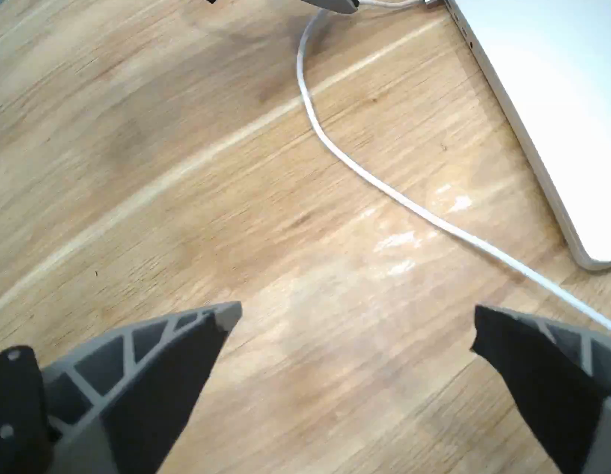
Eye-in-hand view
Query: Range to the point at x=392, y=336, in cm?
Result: Roughly 15.6 cm.
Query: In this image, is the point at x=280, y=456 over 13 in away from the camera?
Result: no
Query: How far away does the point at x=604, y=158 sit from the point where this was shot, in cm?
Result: Around 14.5 cm.
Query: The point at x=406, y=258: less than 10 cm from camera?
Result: no
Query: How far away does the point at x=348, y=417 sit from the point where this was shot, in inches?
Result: Looks like 5.8 in.
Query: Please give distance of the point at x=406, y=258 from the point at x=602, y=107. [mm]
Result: Looks like 131 mm.
